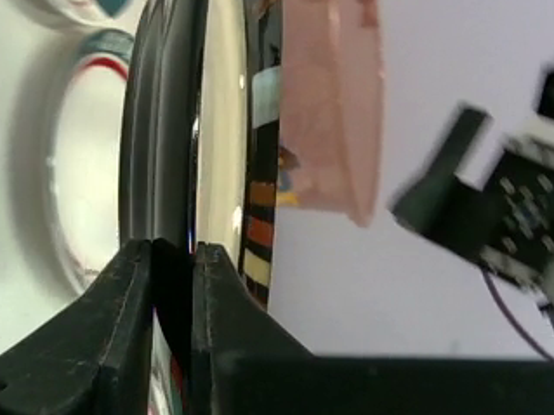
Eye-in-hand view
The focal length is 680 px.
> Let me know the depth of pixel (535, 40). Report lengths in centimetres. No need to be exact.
Roughly 92 cm.
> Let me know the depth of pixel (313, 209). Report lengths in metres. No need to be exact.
Roughly 0.68 m.
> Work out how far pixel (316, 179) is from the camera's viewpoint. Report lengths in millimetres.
Roughly 623 mm.
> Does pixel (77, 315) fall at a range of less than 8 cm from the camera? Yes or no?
No.
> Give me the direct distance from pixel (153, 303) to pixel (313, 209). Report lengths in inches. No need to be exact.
Roughly 22 in.
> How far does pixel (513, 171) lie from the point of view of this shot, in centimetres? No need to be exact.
Roughly 51 cm.
